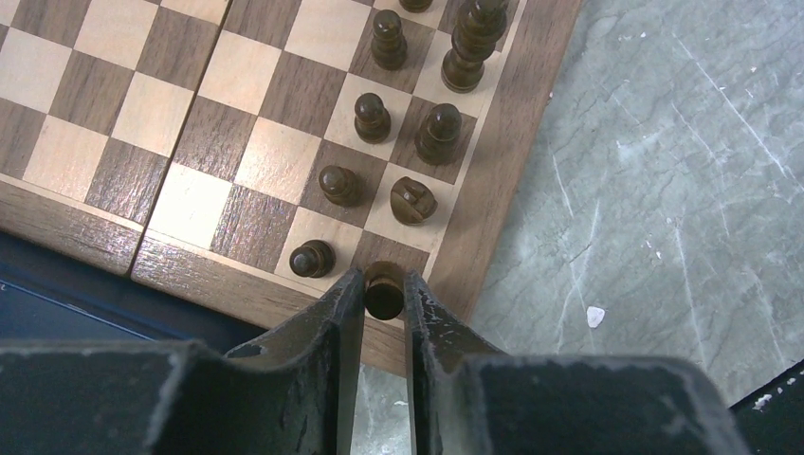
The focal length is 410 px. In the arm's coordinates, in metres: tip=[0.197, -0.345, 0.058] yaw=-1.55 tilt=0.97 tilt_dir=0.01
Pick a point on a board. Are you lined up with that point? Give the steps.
Board: pixel (244, 208)
Where the gripper would land if it went straight down: (384, 278)
Gap right in the image ≈ -0.060 m
Gap up in the image ≈ 0.028 m
Image right, in the arm's axes = (cos(yaw), sin(yaw)) = (cos(-1.55), sin(-1.55)) = (0.021, -1.000)
Image up, in the arm's axes = (-sin(yaw), cos(yaw)) = (1.000, 0.021)
Move = gap right * image right + gap up * image up = -0.060 * (0.021, -1.000) + 0.028 * (1.000, 0.021) = (0.027, 0.061) m
Goal = tip + move = (0.197, -0.345) + (0.027, 0.061) = (0.224, -0.284) m
Distance to move = sqrt(0.027^2 + 0.061^2) = 0.067 m
Lined up (within 0.02 m)? 0.067 >= 0.02, so no
